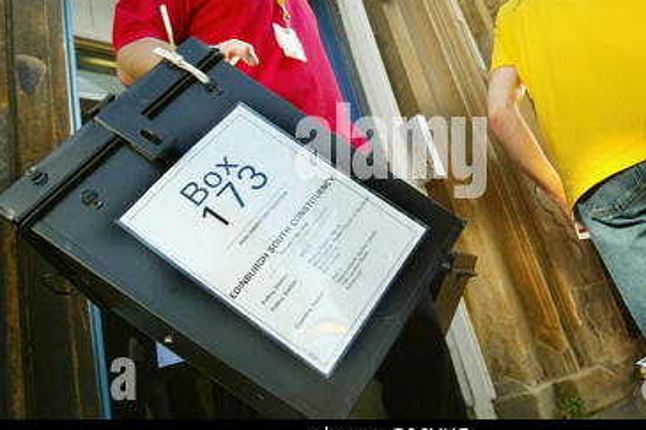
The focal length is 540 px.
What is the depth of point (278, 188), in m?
0.689
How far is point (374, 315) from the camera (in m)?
0.664
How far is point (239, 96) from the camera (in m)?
0.734
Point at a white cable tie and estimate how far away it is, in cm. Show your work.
Location: (183, 64)
Edge pixels: (154, 48), (209, 82)
Size in the image = √((209 - 154)² + (82 - 48)²) = 65 px
Physical size ≈ 8.6 cm
Depth = focal length × physical size / size in the image = 540 × 8.6 / 65 = 71.4 cm
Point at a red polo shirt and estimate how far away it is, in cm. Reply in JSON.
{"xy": [230, 13], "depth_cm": 98.2}
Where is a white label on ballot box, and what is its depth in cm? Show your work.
Location: (276, 236)
Edge pixels: (167, 172), (379, 296)
Size in the image = √((379 - 167)² + (296 - 172)²) = 246 px
Physical size ≈ 30.4 cm
Depth = focal length × physical size / size in the image = 540 × 30.4 / 246 = 66.7 cm
